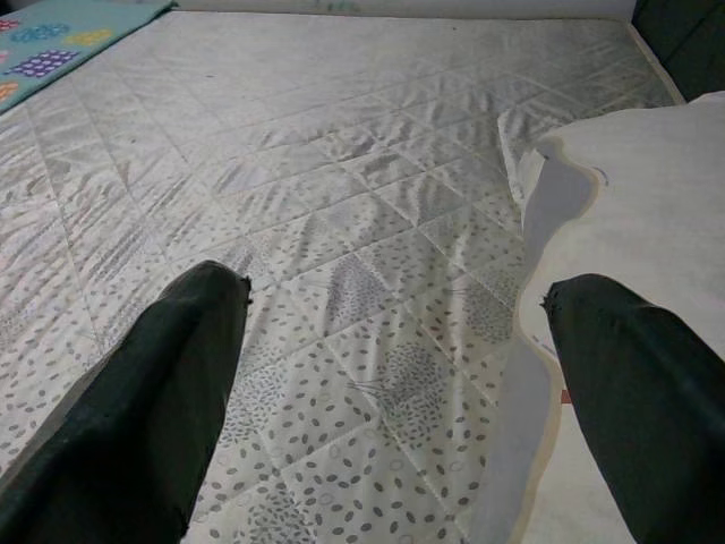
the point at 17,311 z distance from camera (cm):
51
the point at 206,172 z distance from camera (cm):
70
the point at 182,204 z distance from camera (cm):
65
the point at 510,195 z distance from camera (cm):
64
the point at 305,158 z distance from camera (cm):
72
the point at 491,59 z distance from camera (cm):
97
